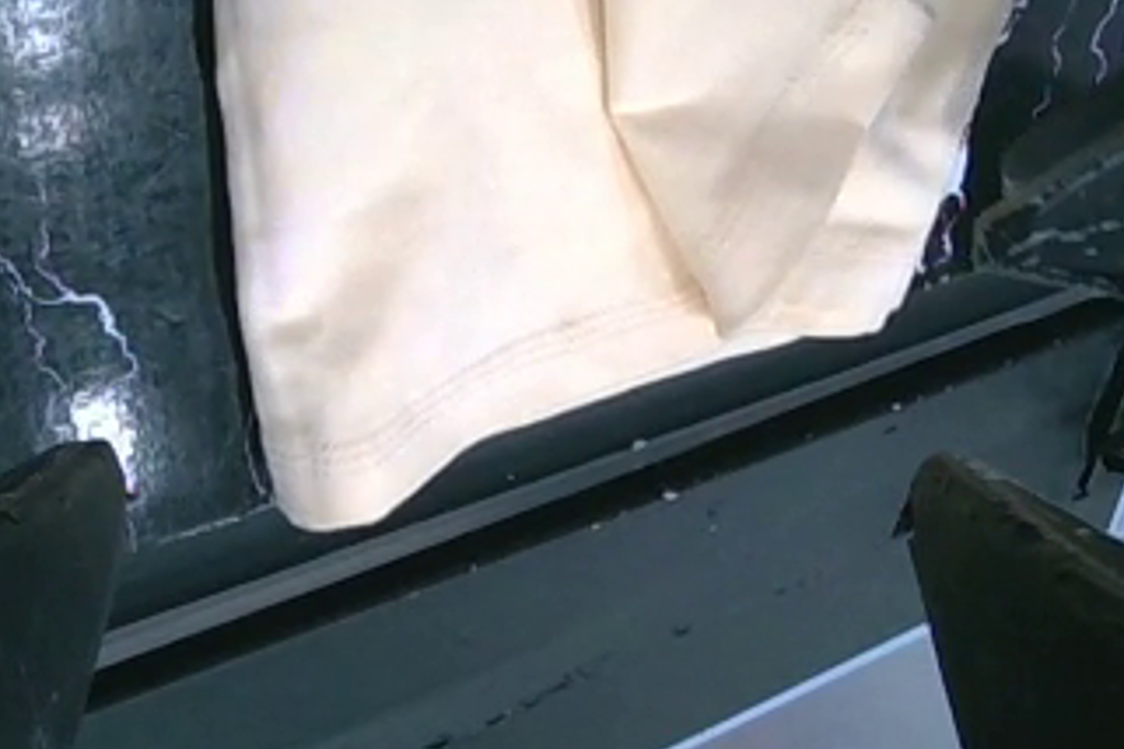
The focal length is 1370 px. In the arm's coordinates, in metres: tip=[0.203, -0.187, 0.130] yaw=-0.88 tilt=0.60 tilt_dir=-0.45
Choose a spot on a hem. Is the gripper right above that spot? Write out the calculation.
Hem: pixel (463, 428)
Where the gripper would land: (153, 38)
Error right in the image ≈ 0.052 m
Error up in the image ≈ -0.102 m
Image right, in the arm's axes = (cos(yaw), sin(yaw)) = (cos(-0.88), sin(-0.88)) = (0.637, -0.771)
Image up, in the arm's axes = (-sin(yaw), cos(yaw)) = (0.771, 0.637)
Move = error right · image right + error up · image up = 0.052 · (0.637, -0.771) + (-0.102) · (0.771, 0.637) = (-0.046, -0.105) m
Target = tip + move = (0.203, -0.187) + (-0.046, -0.105) = (0.157, -0.292) m
Length of the move = √((-0.046)² + (-0.105)²) = 0.115 m
Lined up (within 0.02 m)? 0.115 ≥ 0.02, so no
